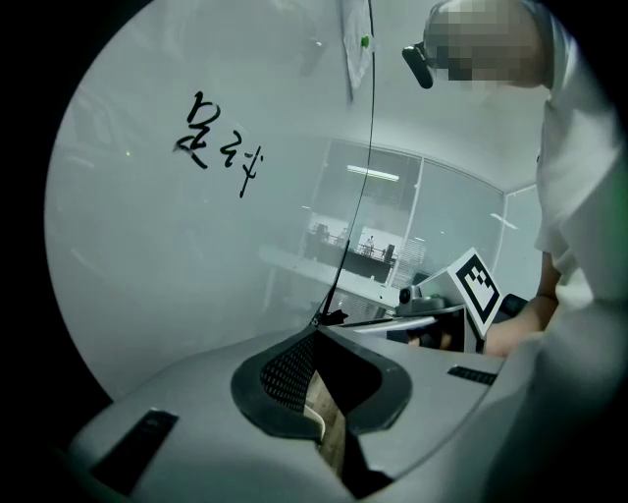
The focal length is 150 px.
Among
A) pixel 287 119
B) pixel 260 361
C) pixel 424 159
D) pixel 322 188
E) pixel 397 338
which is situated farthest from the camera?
pixel 424 159

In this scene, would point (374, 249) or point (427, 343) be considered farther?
point (374, 249)

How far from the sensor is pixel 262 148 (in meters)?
0.07

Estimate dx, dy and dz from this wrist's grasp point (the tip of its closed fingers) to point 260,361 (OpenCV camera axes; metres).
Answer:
(-0.032, -0.005, -0.054)

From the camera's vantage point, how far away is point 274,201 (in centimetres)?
10.2

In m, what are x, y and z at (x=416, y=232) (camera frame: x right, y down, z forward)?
(1.188, -0.237, 1.492)

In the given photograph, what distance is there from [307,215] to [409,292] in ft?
0.49

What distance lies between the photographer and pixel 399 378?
4.2 cm

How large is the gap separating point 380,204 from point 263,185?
5.912ft

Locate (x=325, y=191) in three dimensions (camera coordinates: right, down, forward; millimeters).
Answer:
(18, -92, 210)

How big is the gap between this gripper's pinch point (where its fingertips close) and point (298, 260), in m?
0.10

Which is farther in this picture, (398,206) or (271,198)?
(398,206)

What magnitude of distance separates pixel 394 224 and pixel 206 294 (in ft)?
6.03

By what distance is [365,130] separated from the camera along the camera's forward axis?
405mm

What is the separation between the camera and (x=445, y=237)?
4.528 feet

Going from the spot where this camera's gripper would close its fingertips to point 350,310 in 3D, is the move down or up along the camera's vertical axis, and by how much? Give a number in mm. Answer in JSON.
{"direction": "down", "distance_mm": 707}

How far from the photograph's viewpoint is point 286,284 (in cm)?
17.6

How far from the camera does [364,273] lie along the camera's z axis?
171.5cm

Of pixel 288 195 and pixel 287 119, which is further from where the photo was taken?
pixel 288 195

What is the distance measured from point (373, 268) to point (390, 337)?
1710 mm

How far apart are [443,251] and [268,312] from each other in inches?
79.09

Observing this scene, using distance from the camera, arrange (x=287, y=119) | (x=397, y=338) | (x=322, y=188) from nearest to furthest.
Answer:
(x=287, y=119)
(x=397, y=338)
(x=322, y=188)

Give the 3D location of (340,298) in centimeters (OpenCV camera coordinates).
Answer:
(34.9, 59.2, 186.6)

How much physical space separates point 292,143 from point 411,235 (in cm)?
182.9

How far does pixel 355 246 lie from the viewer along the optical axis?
1.74 m

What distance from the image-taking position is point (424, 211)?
56.74 inches

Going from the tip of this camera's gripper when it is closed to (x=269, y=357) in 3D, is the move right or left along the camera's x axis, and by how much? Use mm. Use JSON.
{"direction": "left", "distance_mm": 29}
